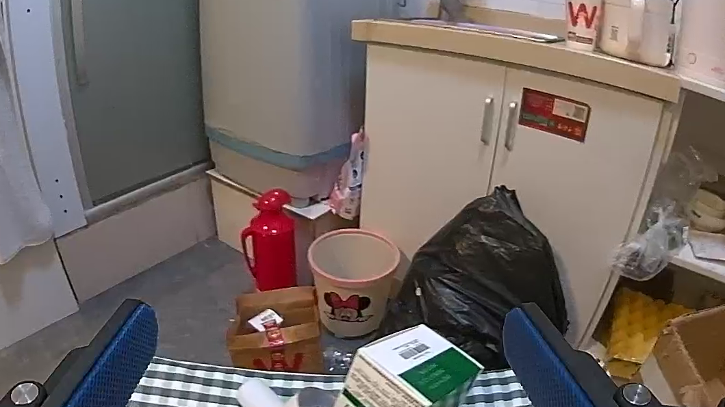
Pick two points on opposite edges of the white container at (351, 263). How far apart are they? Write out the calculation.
Actual size ≈ 29.4 cm
Opposite edges: (354, 230), (354, 338)
Size in the image = 338 − 230 = 108 px
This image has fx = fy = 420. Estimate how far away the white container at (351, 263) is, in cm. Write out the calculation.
Distance = focal length × actual size / size in the image = 420 × 29.4 / 108 = 114.3 cm
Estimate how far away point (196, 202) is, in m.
1.432
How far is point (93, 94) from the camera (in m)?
1.043
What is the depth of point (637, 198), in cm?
67.4
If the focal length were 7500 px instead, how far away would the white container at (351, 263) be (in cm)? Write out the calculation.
Distance = focal length × actual size / size in the image = 7500 × 29.4 / 108 = 2041.7 cm
